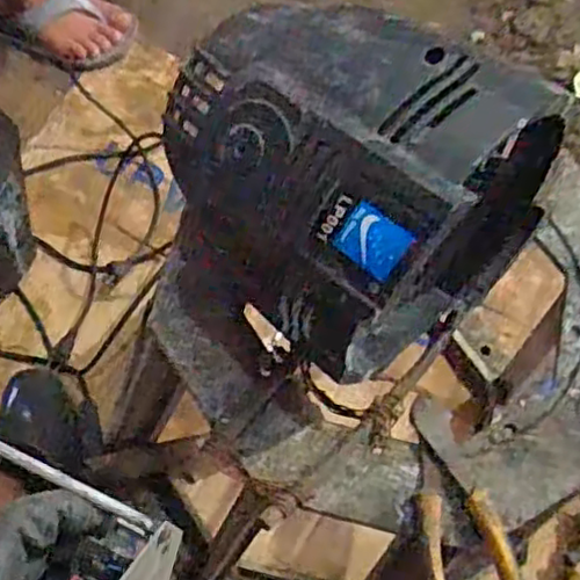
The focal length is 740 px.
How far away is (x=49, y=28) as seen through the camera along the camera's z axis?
1107mm

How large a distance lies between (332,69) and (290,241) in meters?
0.102

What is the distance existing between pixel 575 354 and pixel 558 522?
1.151 feet

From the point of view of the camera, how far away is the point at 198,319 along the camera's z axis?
59.9 centimetres

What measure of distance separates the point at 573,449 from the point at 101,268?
2.010 ft

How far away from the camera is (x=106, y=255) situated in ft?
3.252

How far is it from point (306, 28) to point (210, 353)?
0.234m

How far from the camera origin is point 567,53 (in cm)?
132.5

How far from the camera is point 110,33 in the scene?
115.1 centimetres

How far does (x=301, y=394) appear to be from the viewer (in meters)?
0.583

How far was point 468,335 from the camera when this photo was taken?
39.58 inches

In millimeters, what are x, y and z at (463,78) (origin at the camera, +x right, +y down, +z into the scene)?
(92, -114, 472)

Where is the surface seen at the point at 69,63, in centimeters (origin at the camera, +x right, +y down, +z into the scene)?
(-33.5, -33.0, 113.2)

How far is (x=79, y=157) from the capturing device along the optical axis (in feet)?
3.503

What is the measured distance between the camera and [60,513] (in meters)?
0.287

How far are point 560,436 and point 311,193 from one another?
0.292 m

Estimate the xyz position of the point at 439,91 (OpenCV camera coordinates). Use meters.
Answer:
(0.078, -0.107, 0.467)
